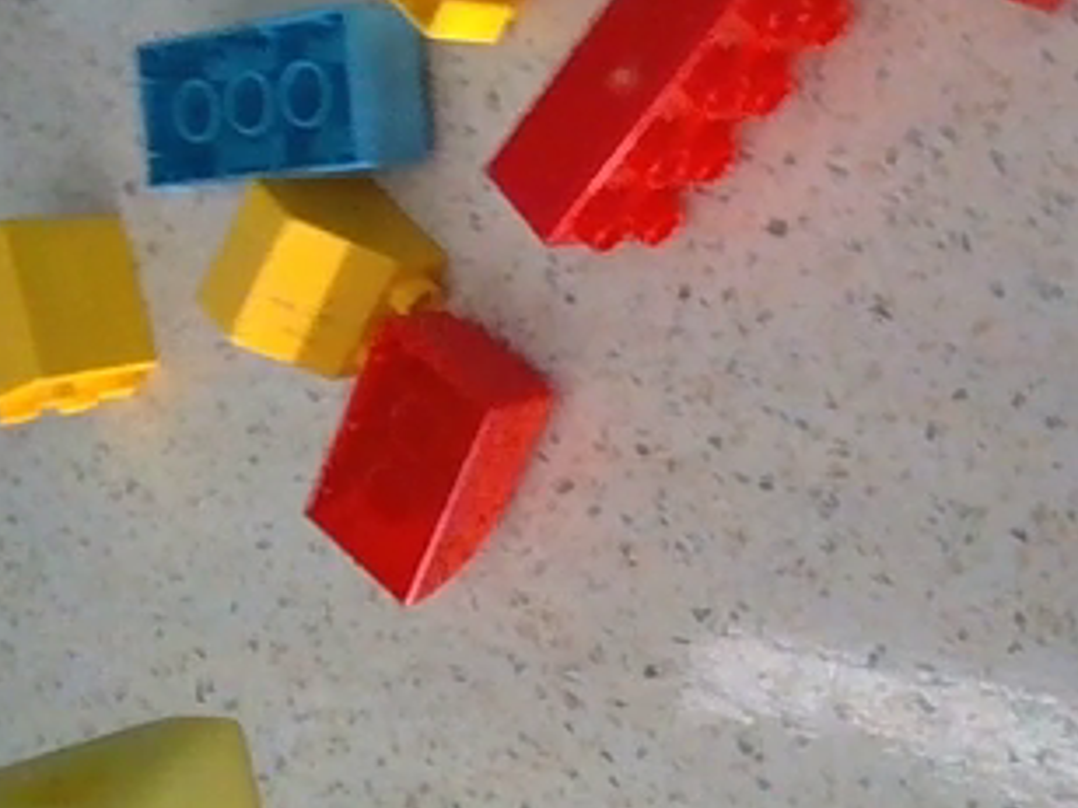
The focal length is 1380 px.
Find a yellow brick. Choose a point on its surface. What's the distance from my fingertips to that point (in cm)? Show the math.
Where the fingertips would meet: pixel (739, 785), depth ≈ 9.3 cm
Yellow brick: pixel (40, 299), depth ≈ 31.0 cm
Ahead = object depth - fingertip depth = 31.0 - 9.3 = 21.7 cm
Right of the fingertips ≈ -15.6 cm
Down from the fingertips ≈ -2.9 cm
Total distance = √(ahead² + right² + down²) = √(21.7² + (-15.6)² + (-2.9)²) = 26.9 cm
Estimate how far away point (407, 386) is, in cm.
26.3
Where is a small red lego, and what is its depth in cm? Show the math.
Location: (446, 417)
Edge pixels: (372, 575), (483, 330)
Size in the image = √((483 - 372)² + (575 - 330)²) = 269 px
True size ≈ 5.3 cm
Depth = focal length · true size / size in the image = 1380 · 5.3 / 269 = 27.2 cm
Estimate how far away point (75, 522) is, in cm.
35.4
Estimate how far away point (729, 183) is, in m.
0.249
